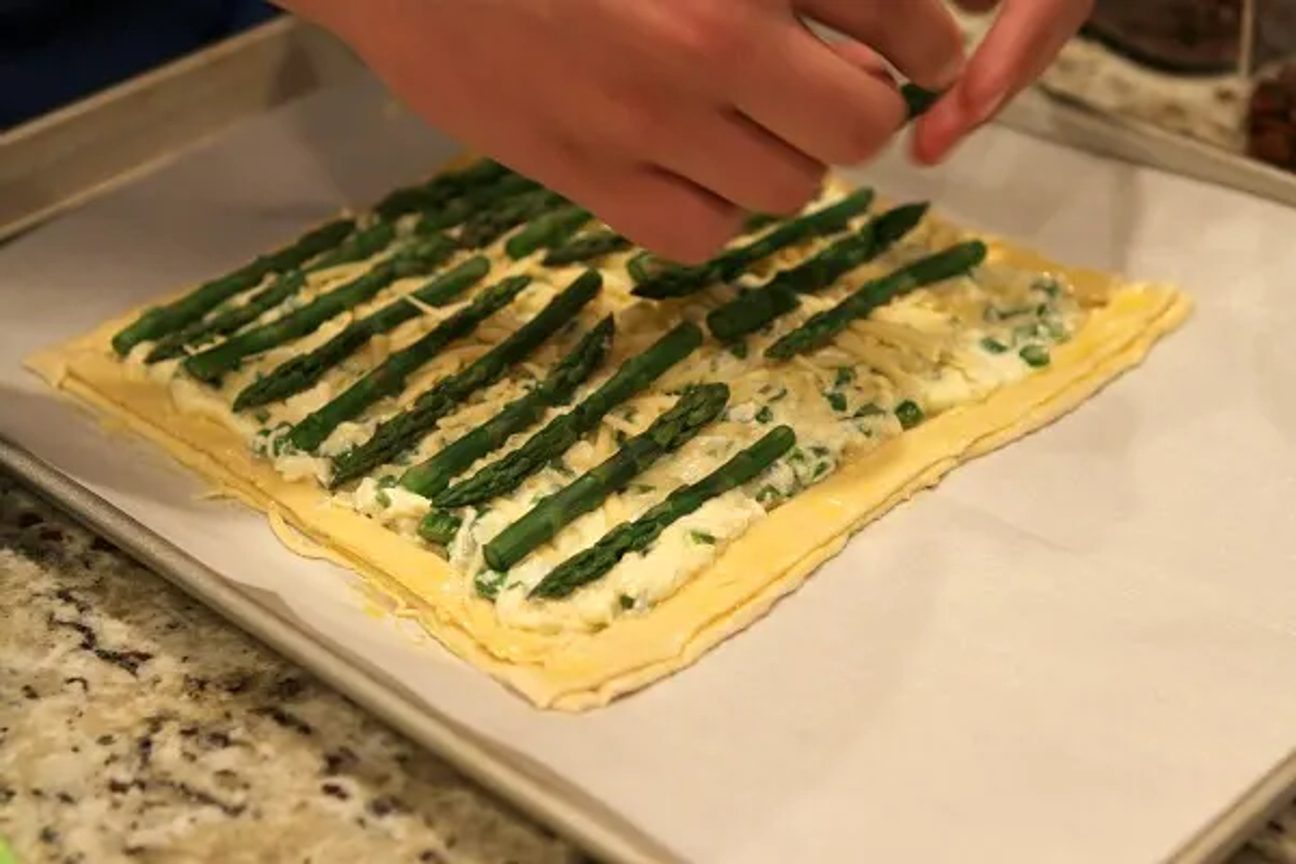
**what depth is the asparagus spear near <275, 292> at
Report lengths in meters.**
0.869 m

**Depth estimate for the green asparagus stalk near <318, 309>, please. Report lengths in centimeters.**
85.5 cm

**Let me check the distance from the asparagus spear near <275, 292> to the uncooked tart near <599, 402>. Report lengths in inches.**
5.1 in

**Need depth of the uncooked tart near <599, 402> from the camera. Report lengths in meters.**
0.801 m

